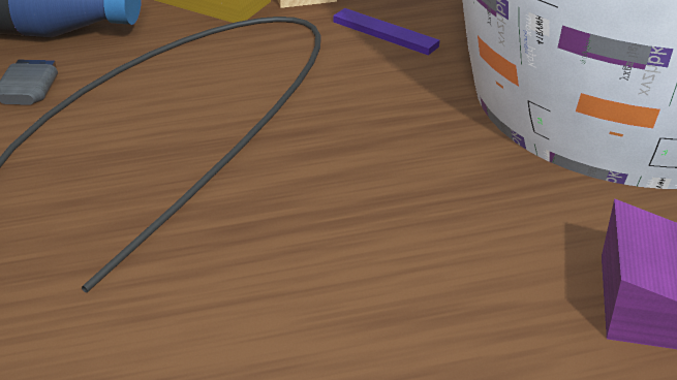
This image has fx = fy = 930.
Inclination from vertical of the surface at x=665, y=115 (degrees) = 10
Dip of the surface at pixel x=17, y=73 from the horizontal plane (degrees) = 0
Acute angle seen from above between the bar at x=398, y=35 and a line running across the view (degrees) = 36
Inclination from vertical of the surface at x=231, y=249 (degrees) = 90
